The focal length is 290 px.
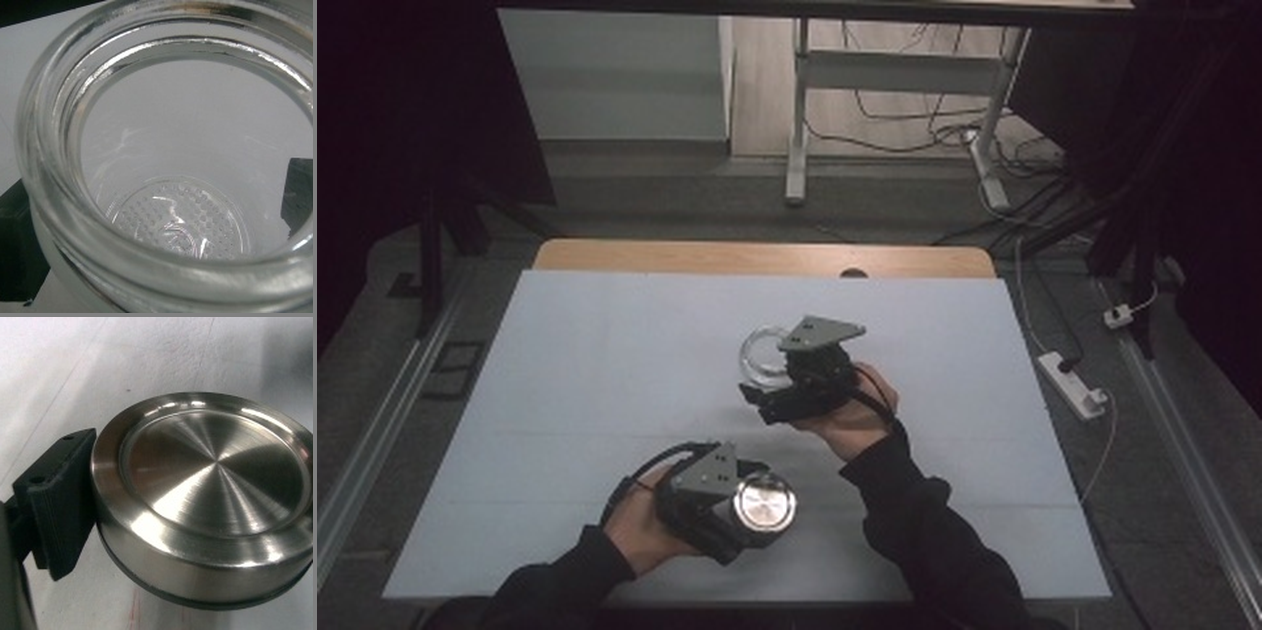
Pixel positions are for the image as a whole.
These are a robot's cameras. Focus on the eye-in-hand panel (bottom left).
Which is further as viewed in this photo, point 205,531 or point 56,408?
point 56,408

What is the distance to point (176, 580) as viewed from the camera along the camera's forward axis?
0.07 m

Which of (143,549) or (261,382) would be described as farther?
(261,382)

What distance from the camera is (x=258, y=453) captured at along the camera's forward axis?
0.283ft

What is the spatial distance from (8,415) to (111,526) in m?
0.16

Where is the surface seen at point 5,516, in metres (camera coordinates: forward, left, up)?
(0.072, 0.035, -0.010)

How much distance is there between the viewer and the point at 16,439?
0.19 metres

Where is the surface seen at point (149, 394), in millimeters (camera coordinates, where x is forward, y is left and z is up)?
(203, 4, 56)

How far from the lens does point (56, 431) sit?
19.2 centimetres

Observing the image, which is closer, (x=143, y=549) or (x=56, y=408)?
(x=143, y=549)

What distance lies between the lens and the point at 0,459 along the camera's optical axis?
18.4cm

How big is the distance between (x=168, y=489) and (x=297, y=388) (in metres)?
0.17

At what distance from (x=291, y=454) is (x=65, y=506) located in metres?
0.07

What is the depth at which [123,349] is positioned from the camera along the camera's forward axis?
23.3 centimetres

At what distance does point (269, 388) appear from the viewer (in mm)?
198

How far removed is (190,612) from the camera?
128mm

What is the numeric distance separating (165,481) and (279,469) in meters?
0.03
